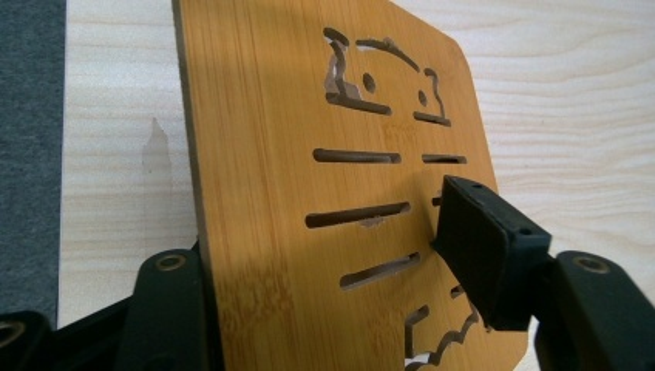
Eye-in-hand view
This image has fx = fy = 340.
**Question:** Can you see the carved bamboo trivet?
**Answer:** yes

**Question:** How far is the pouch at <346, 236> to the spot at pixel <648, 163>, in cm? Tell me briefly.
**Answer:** No pouch in view, so I can't say.

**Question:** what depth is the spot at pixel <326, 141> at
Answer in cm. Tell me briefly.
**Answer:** It's 8.6 centimetres away.

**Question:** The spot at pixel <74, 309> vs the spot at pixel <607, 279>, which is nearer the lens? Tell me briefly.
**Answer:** The spot at pixel <607, 279> is closest.

